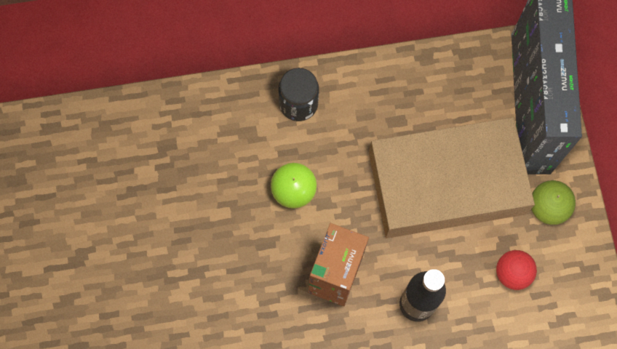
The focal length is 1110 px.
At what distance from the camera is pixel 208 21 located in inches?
118.17

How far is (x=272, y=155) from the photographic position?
75.76 inches

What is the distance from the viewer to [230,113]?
1944mm

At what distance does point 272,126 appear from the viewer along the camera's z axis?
6.359 feet

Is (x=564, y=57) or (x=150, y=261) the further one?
(x=150, y=261)

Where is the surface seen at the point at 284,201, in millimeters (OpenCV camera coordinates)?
(-39, 44, 1849)

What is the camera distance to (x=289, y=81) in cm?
186.0

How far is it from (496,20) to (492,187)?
127.0 cm

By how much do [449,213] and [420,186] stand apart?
65 mm

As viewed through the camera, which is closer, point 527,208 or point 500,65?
point 527,208

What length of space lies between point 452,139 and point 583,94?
121.4 centimetres

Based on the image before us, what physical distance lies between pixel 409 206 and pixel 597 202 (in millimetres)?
340

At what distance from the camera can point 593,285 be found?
73.64 inches

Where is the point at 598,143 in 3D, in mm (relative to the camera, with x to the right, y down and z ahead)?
(765, -82, 2923)

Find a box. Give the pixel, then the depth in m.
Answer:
(337, 264), 1.708 m

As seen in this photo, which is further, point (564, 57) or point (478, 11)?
point (478, 11)

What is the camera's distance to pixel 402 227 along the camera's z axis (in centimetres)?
182.5

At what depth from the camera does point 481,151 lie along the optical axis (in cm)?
185.6
